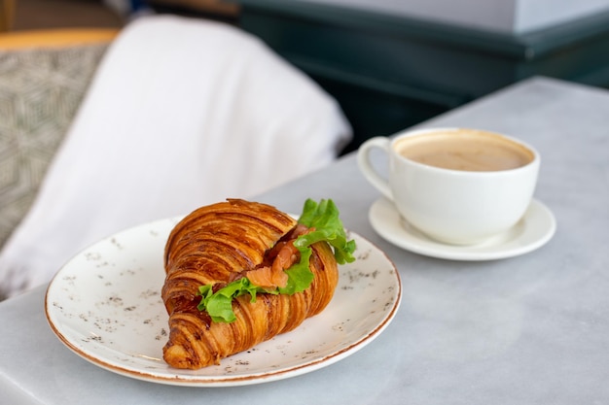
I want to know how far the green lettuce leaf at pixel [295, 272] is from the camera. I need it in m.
The distance between the lens and the green lettuce leaf at pixel [295, 272] is 0.782 meters.
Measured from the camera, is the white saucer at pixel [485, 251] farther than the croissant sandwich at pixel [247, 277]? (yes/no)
Yes
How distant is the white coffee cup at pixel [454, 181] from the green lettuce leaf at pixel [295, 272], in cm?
The green lettuce leaf at pixel [295, 272] and the white coffee cup at pixel [454, 181] sit about 18.5 centimeters from each other.
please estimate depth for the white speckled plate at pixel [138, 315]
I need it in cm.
The range from the camera to the white speckled plate at pixel [138, 315] is 82.6 centimeters.
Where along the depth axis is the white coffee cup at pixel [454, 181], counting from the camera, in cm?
The distance from the camera to the white coffee cup at pixel [454, 181] is 91.0 centimeters.
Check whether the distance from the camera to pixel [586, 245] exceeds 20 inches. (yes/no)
Yes
